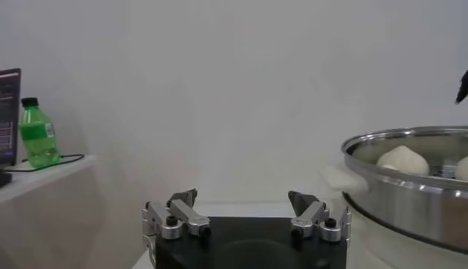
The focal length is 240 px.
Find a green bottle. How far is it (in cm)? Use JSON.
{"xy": [36, 135], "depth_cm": 56.8}
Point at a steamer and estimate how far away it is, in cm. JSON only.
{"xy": [409, 197], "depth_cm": 25.3}
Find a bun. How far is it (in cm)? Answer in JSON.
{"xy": [402, 159], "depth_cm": 39.7}
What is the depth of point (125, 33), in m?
0.68
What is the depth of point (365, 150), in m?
0.42
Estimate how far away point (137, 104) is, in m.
0.72
